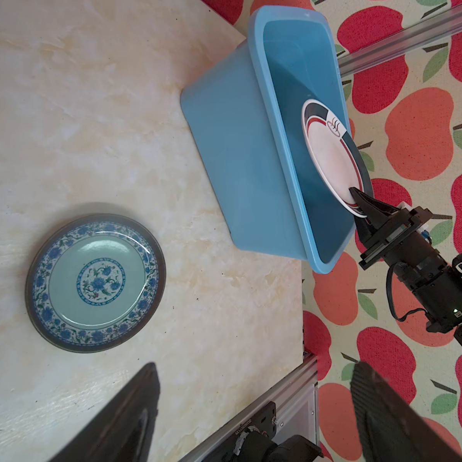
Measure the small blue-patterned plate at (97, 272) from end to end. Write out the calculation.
Real size ≈ 14.7 cm
Opposite edges: (37, 254), (153, 312)
Apparent size = √((153 − 37)² + (312 − 254)²) = 130 px
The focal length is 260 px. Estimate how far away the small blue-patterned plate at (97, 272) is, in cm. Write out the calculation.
Distance = focal length × real size / apparent size = 260 × 14.7 / 130 = 29.4 cm
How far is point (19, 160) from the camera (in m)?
0.265
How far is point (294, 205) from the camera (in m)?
0.341
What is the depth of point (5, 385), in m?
0.254
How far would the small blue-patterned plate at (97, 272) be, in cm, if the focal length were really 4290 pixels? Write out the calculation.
Distance = focal length × real size / apparent size = 4290 × 14.7 / 130 = 485.1 cm
